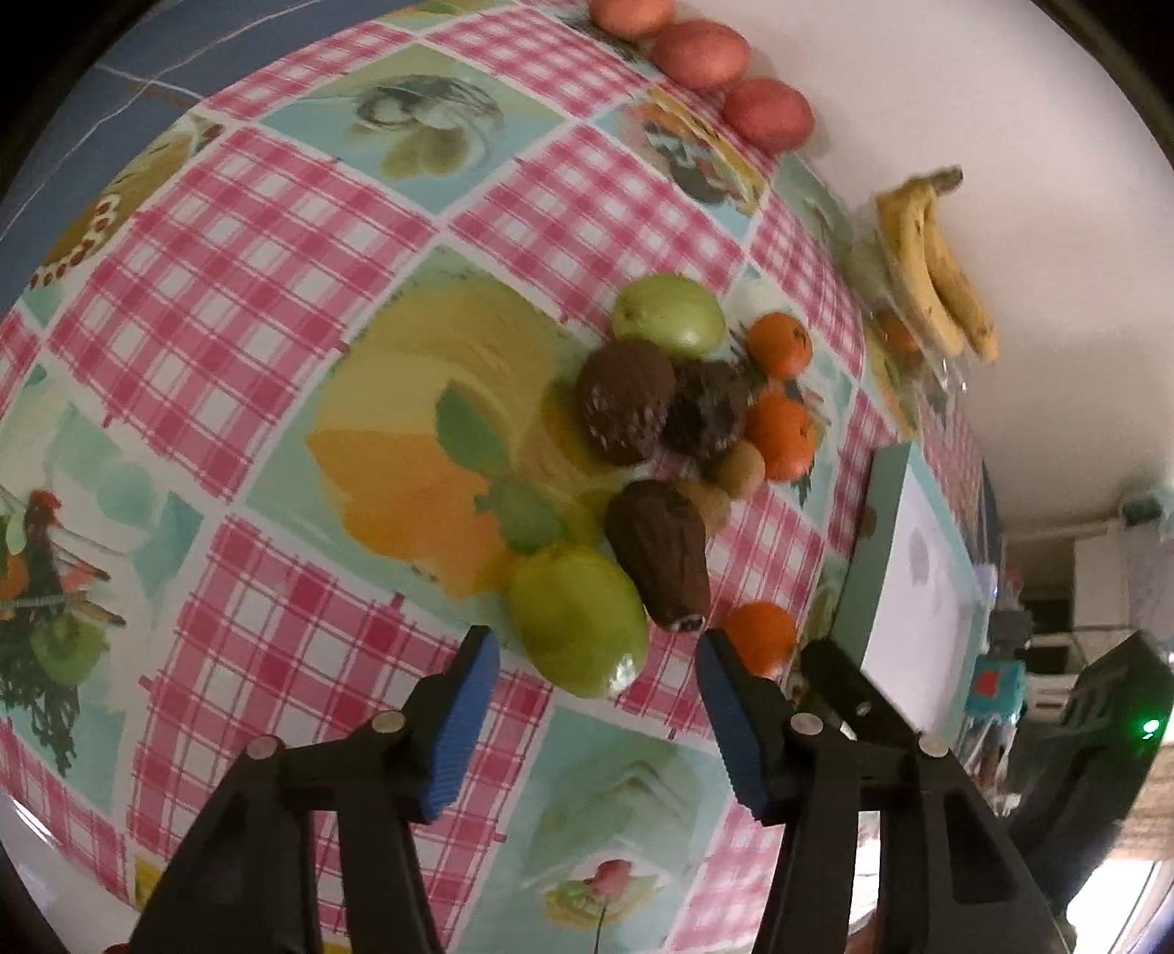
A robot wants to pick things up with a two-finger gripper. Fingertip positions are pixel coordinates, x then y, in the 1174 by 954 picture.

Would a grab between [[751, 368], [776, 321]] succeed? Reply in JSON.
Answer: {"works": true}

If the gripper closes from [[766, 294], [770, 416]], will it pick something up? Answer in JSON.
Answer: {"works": true}

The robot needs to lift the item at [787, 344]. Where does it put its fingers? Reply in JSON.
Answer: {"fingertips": [[744, 301], [792, 398]]}

